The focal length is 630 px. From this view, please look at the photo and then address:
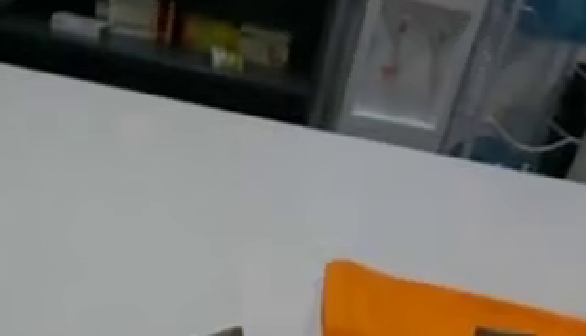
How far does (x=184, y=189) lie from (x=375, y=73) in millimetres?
1227

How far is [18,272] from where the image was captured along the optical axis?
37.3 centimetres

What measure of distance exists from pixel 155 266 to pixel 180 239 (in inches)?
1.45

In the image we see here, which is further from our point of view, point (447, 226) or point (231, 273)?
point (447, 226)

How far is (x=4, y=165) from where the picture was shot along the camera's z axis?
47.1 cm

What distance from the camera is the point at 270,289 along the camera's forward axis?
0.40m

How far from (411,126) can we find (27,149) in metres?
1.32

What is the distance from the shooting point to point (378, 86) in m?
1.67

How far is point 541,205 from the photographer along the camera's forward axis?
599 mm

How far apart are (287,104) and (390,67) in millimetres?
315

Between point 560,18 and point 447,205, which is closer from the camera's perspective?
point 447,205

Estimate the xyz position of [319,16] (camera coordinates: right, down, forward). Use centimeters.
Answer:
(8.3, -45.3, 190.0)

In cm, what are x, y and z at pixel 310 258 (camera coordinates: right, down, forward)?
(1.3, 6.4, 44.2)

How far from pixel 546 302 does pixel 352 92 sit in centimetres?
124.7

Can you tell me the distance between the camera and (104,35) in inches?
69.56

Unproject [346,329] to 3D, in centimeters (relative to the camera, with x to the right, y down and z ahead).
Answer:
(3.3, 9.8, 37.8)

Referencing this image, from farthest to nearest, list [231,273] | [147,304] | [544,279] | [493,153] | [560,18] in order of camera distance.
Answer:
[493,153] → [560,18] → [544,279] → [231,273] → [147,304]

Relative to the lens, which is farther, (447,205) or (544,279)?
(447,205)

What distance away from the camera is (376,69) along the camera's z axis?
164.5cm

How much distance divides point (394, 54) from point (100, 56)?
77.5 cm

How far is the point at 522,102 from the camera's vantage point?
2.07 m

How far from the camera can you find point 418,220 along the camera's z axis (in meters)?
0.52

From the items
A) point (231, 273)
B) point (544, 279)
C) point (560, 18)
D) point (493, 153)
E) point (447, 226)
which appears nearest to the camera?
point (231, 273)
